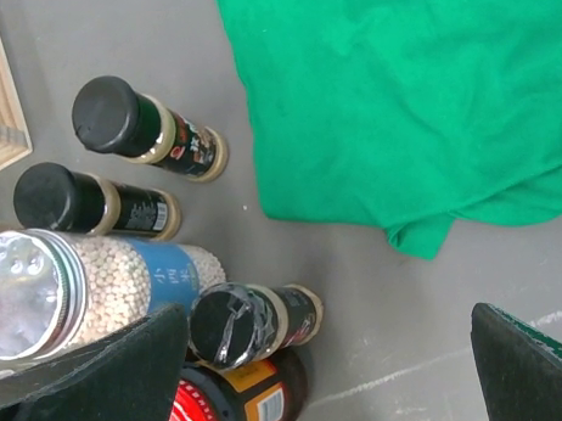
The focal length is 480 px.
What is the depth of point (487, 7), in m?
0.294
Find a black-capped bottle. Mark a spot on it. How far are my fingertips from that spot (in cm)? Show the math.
Where the fingertips would meet: pixel (328, 313), depth ≈ 14.9 cm
Black-capped bottle: pixel (123, 122), depth ≈ 24.5 cm
Ahead = object depth - fingertip depth = 24.5 - 14.9 = 9.6 cm
Right of the fingertips ≈ -10.9 cm
Down from the fingertips ≈ -8.5 cm
Straight-line distance = sqrt(ahead^2 + right^2 + down^2) = sqrt(9.6^2 + (-10.9)^2 + (-8.5)^2) = 16.8 cm
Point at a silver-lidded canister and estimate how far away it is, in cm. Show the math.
Pixel: (22, 286)
Edges: (22, 231), (22, 357)
Size in the image = 357 - 231 = 126 px
True size ≈ 5.4 cm
Distance = focal length * true size / size in the image = 480 * 5.4 / 126 = 20.6 cm
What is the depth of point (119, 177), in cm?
36.8
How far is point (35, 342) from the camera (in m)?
0.200
